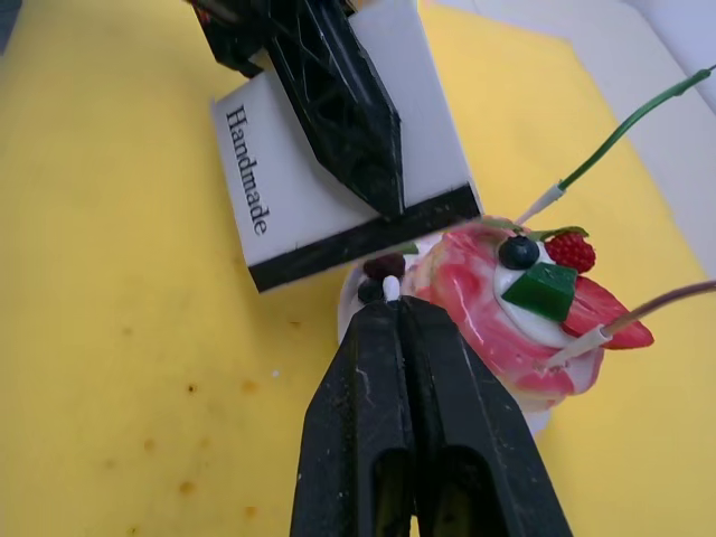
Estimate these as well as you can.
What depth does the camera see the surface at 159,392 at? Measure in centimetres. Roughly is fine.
17 centimetres
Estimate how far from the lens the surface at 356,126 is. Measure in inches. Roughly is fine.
5 inches
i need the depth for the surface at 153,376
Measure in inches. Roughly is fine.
7 inches
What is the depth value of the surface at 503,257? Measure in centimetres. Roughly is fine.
16 centimetres
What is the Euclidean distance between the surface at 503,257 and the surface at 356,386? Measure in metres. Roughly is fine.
0.11 metres
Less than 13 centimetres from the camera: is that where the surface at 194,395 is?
no
